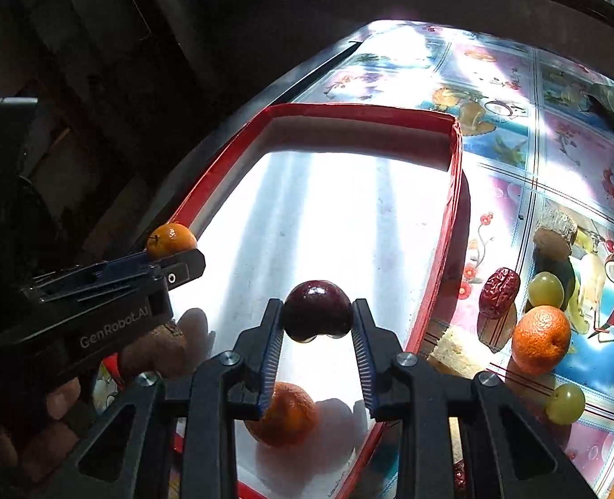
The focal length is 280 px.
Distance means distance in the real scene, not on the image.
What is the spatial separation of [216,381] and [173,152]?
5.544ft

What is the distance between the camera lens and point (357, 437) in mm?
121

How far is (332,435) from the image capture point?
0.125m

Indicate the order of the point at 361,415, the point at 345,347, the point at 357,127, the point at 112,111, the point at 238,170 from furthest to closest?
the point at 112,111 > the point at 238,170 > the point at 357,127 > the point at 345,347 > the point at 361,415

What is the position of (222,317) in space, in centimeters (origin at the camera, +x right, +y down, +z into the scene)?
(-5.9, 4.8, 18.2)

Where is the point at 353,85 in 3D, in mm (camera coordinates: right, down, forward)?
(59, -213, 310)

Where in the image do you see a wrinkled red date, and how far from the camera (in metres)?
(499, 293), 0.121 metres

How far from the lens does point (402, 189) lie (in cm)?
19.5

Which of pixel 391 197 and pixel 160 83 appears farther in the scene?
pixel 160 83

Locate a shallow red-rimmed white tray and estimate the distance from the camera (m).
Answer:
(451, 194), 0.157 m

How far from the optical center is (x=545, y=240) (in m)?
0.126

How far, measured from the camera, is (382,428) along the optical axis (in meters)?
0.101

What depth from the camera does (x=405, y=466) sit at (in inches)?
1.62

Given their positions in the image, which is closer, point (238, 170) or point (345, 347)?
point (345, 347)

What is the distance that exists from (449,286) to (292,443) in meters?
0.124

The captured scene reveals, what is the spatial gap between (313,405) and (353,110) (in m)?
0.237

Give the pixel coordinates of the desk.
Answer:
(588, 158)

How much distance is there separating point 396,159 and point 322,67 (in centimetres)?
25.4

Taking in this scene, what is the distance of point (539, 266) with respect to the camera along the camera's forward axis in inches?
5.23

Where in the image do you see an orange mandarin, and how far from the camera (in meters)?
(285, 414), 0.110 meters

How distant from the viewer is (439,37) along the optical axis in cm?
32.4
